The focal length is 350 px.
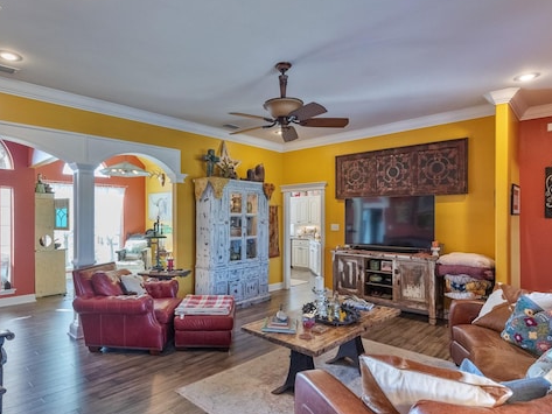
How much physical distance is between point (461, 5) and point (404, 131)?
3.16 m

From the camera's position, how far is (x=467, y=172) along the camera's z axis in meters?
5.03

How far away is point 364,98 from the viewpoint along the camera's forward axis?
440cm

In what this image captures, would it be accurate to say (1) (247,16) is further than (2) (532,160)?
No

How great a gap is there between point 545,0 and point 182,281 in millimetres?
4893

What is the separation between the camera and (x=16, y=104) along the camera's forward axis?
3530mm

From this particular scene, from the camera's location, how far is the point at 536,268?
4.93 m

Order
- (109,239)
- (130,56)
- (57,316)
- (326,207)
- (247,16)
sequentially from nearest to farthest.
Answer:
(247,16)
(130,56)
(57,316)
(326,207)
(109,239)

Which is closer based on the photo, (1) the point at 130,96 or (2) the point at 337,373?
(2) the point at 337,373

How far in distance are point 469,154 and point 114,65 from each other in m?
4.55

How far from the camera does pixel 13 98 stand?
3.51m

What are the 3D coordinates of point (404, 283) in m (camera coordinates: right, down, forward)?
(1.77, 1.08, 5.08)

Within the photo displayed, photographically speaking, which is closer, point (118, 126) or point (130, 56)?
point (130, 56)

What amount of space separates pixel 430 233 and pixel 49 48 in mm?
5001

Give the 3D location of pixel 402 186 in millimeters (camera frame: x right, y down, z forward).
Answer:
(1883, -314, 5523)

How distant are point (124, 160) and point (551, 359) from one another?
818cm

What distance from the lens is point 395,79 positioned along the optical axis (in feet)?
12.6

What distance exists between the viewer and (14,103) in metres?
3.51

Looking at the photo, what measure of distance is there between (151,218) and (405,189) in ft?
19.8

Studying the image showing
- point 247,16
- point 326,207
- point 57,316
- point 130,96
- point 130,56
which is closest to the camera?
point 247,16

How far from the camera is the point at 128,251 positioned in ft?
25.5

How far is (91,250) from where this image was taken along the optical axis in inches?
161

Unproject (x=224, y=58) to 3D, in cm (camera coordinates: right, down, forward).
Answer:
(-48, -134, 316)
